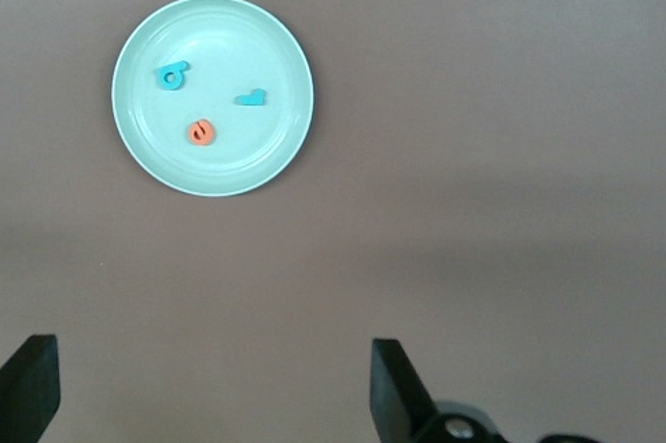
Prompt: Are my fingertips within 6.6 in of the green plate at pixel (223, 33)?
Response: No

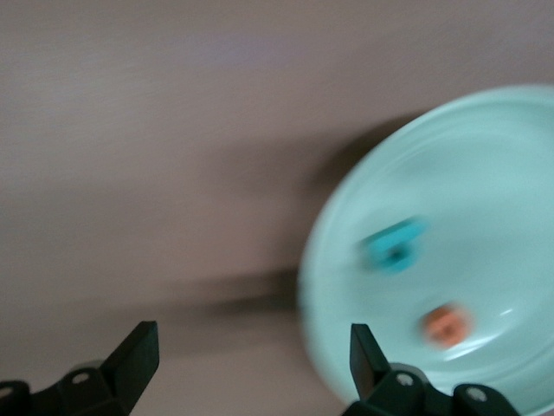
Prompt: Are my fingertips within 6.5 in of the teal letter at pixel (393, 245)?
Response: Yes

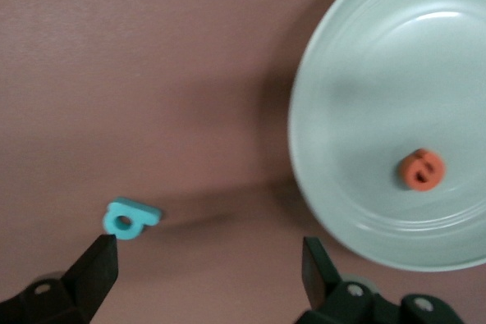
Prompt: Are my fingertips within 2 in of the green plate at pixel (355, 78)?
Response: No

